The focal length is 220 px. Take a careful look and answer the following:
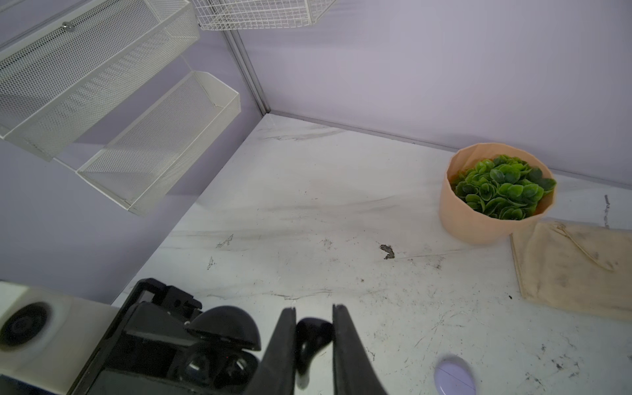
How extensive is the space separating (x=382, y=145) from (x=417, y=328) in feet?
1.270

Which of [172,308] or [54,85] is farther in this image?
[54,85]

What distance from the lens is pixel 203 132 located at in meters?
0.474

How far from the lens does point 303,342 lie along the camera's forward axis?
0.287 ft

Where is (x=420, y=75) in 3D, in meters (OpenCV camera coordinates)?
(0.224, -0.224, 0.460)

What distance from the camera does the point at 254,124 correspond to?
2.606 ft

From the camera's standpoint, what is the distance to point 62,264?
1.501 feet

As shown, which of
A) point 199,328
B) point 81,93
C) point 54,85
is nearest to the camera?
point 199,328

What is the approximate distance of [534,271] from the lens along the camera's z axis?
35.8cm

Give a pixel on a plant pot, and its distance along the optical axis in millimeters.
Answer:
(479, 219), 320 millimeters

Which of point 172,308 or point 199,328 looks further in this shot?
point 172,308

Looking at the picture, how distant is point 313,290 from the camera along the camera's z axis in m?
0.431

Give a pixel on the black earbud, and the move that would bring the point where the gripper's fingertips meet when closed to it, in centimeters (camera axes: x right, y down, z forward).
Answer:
(313, 338), offset (0.1, 0.4, -0.7)

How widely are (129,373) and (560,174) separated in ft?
2.301

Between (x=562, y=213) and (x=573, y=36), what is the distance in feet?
0.875

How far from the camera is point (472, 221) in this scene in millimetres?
335

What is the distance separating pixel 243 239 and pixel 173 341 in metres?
0.384

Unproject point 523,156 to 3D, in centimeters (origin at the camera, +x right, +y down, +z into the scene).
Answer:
(32.9, -5.1, 34.4)

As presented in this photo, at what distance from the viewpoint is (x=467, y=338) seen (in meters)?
0.339
